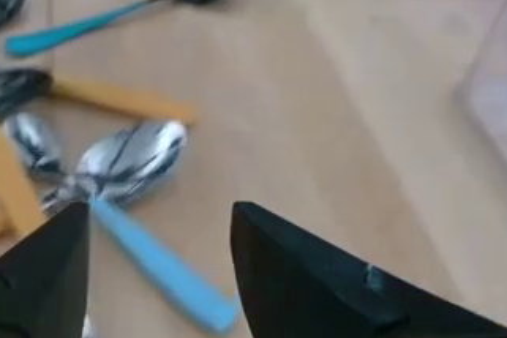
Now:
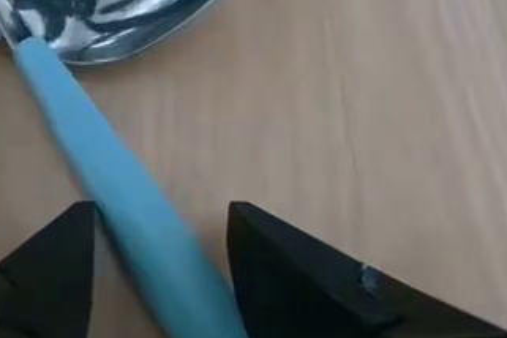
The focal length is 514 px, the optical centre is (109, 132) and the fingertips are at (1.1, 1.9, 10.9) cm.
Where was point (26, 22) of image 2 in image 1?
[85, 189]
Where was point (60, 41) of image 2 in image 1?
[103, 194]
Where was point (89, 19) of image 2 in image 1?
[116, 182]
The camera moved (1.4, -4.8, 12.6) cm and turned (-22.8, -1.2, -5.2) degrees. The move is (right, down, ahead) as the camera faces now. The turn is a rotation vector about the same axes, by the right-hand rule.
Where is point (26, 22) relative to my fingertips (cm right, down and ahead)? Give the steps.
Match in image 1: (85, 189)
Lens distortion: small
With the camera's turn undone = (85, 189) rotated by (22.8, 1.2, 5.2) degrees = (100, -22)
Parallax in x = 100 - 26 = 74 px
Pixels from centre = 100 - 109 = -9 px
Depth = (focal length * move right - pixels from centre * move ahead) / parallax = (514 * 1.4 - (-9) * 12.6) / 74 = (719.6 - (-113.4)) / 74 = 833 / 74 = 11.3 cm
Right of the camera = (x - centre x) * depth / focal length = (26 - 109) * 11.3 / 514 = -1.8 cm
Down from the camera = (y - centre y) * depth / focal length = (22 - 132) * 11.3 / 514 = -2.4 cm
Offset = (right, down, depth) - fingertips = (-1.8, -2.4, 11.3) - (1.1, 1.9, 10.9) = (-2.9, -4.3, 0.4) cm
Between the fingers? no
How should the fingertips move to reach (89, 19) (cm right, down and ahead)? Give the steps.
Match in image 1: (116, 182)
Lens distortion: small
With the camera's turn undone = (116, 182) rotated by (22.8, 1.2, 5.2) degrees = (132, -26)
Parallax in y = -26 - 19 = -45 px
Pixels from centre = -26 - 132 = -158 px
Depth = (focal length * move down - pixels from centre * move ahead) / parallax = (514 * (-4.8) - (-158) * 12.6) / (-45) = (-2467.2 - (-1990.8)) / (-45) = -476.4 / (-45) = 10.6 cm
Right of the camera = (x - centre x) * depth / focal length = (89 - 109) * 10.6 / 514 = -0.4 cm
Down from the camera = (y - centre y) * depth / focal length = (19 - 132) * 10.6 / 514 = -2.3 cm
Offset = (right, down, depth) - fingertips = (-0.4, -2.3, 10.6) - (1.1, 1.9, 10.9) = (-1.5, -4.2, -0.3) cm
Between the fingers? no
